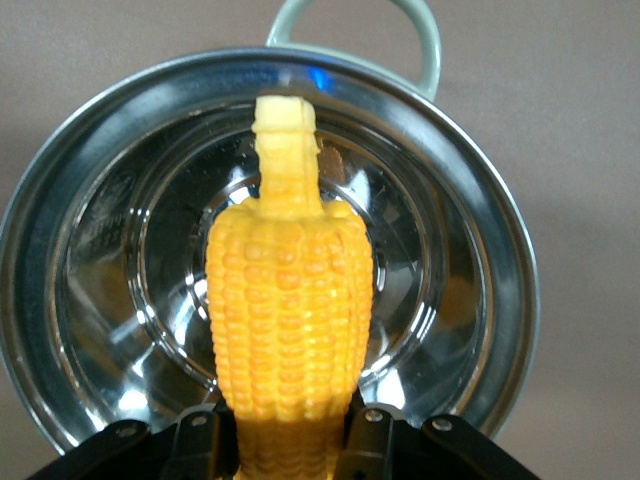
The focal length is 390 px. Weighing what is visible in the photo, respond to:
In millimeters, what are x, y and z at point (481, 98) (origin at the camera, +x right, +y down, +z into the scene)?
(111, -100, 269)

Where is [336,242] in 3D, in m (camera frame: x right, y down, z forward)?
(0.004, 0.000, 0.112)

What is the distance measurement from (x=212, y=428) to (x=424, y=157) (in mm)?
116

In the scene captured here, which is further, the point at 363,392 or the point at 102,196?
the point at 363,392

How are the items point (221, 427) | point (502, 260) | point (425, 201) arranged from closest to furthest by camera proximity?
1. point (221, 427)
2. point (502, 260)
3. point (425, 201)

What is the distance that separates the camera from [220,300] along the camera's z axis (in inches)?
4.50

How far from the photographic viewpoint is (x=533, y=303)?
0.15 metres

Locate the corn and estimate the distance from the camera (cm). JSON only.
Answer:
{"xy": [291, 311], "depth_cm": 11.0}

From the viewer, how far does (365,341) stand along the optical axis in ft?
0.41

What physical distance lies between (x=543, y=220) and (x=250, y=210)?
258 millimetres

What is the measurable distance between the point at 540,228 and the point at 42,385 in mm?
321

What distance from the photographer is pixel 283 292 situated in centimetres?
10.9

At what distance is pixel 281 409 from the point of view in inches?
4.63

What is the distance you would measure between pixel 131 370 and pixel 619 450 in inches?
16.48

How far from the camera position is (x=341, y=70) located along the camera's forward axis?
0.13 metres

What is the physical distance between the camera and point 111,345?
18.4 cm

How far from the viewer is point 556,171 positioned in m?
0.28

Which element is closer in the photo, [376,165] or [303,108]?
[303,108]
